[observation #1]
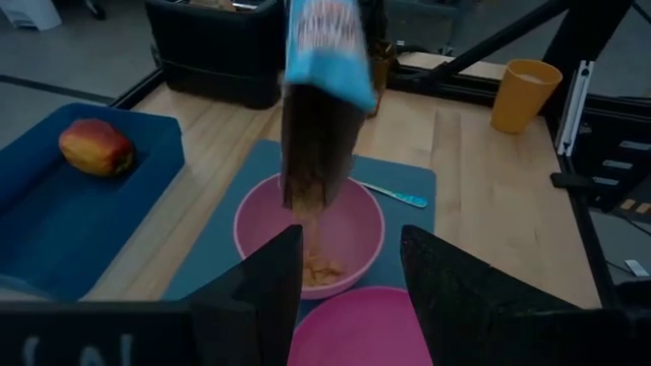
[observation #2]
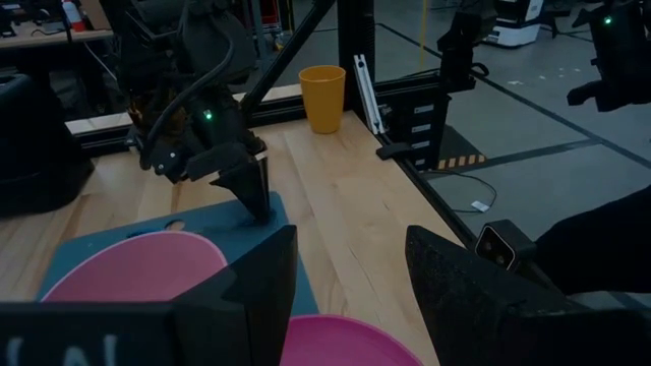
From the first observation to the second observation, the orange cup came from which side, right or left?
Right.
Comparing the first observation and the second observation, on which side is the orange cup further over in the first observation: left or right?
Right.
